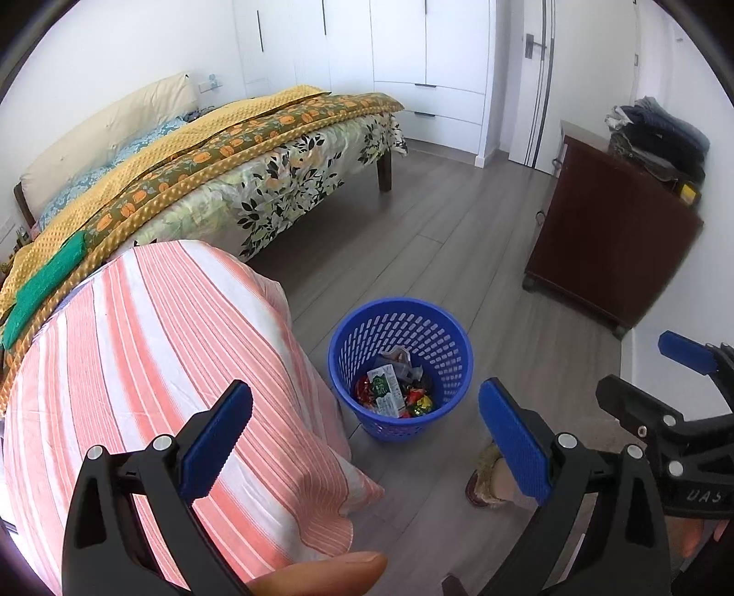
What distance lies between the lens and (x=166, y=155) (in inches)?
28.61

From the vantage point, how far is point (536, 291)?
2.919 ft

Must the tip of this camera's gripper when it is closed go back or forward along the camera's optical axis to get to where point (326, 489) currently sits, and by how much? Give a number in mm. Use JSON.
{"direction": "forward", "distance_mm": 81}

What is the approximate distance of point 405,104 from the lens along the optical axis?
5.016ft

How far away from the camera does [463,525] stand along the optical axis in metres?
0.473

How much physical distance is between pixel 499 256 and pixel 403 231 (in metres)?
0.406

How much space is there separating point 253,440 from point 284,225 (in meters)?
0.755

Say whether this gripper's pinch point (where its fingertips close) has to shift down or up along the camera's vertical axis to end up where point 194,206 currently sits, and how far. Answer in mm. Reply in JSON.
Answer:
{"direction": "up", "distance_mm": 280}

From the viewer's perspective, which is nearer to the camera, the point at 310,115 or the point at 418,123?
the point at 310,115

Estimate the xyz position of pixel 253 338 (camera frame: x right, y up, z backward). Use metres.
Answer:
(-0.109, -0.029, -0.256)

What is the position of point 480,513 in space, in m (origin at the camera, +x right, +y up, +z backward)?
(0.266, -0.480, -0.485)

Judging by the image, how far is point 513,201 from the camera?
1.288 metres

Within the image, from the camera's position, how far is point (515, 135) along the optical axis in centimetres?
151.8

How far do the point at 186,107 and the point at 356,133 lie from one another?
1923 millimetres

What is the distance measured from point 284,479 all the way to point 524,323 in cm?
85.8

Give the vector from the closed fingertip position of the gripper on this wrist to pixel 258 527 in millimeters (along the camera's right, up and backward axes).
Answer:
(-77, -124, -15)

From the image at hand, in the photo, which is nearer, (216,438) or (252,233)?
(216,438)

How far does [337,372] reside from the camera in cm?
48.4

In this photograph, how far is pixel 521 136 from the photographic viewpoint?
1499mm

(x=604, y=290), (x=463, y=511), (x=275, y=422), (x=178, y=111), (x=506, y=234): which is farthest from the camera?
(x=178, y=111)

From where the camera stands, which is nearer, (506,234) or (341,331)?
(341,331)

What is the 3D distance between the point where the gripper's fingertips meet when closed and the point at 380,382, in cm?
49.4

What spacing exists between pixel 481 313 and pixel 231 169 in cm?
84.9

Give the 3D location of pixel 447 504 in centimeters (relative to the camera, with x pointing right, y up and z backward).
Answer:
(18.6, -45.3, -51.2)

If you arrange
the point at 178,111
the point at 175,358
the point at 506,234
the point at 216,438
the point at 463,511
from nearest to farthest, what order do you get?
the point at 216,438 → the point at 175,358 → the point at 463,511 → the point at 506,234 → the point at 178,111

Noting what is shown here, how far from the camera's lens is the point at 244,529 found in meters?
0.143

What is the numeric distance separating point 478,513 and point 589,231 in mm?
818
